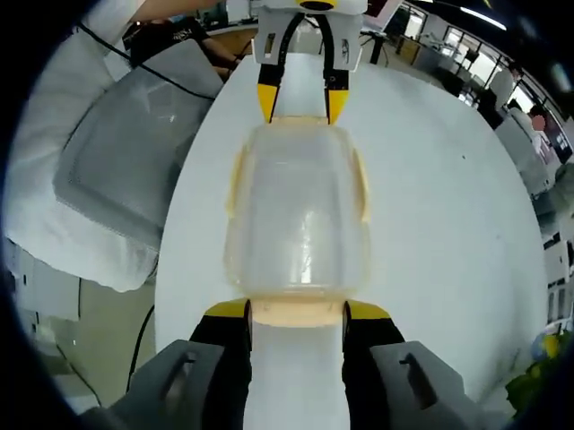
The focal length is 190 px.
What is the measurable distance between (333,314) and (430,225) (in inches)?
8.48

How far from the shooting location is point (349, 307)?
3.86 inches

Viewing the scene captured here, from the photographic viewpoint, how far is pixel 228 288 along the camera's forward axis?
7.31 inches

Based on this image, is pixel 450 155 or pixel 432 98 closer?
pixel 450 155

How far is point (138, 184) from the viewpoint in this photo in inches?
7.72

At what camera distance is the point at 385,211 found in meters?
0.23

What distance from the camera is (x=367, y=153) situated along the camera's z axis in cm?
27.4

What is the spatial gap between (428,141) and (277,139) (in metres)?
0.35

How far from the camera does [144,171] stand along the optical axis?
0.694 ft

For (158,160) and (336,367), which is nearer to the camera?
(336,367)

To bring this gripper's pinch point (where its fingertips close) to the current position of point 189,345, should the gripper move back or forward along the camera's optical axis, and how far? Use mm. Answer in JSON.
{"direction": "back", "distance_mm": 74}

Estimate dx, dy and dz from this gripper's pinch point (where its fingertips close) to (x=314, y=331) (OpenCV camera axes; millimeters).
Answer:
(10, 62, 43)

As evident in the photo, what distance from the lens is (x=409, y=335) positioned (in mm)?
164

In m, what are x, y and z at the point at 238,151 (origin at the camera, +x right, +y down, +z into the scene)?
(-0.084, -0.100, 0.265)

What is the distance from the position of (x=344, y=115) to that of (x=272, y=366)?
40.8 centimetres

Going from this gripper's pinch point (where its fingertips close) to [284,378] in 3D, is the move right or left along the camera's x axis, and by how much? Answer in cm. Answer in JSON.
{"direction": "left", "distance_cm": 2.1}

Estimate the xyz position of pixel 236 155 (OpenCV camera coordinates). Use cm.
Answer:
(-8.6, -9.3, 26.2)

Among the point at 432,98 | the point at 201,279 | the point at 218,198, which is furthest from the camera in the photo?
the point at 432,98

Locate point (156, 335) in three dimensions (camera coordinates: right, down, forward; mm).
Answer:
(-168, 144, 152)

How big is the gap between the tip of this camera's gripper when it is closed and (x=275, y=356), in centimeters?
9.8

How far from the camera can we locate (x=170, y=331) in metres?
0.16

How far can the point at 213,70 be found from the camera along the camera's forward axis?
1.127 feet

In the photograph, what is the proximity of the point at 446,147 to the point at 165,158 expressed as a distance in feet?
1.90

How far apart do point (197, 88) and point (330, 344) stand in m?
0.52

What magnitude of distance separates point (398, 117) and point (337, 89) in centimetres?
28.0

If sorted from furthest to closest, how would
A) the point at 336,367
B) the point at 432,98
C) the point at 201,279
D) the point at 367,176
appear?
the point at 432,98, the point at 367,176, the point at 201,279, the point at 336,367
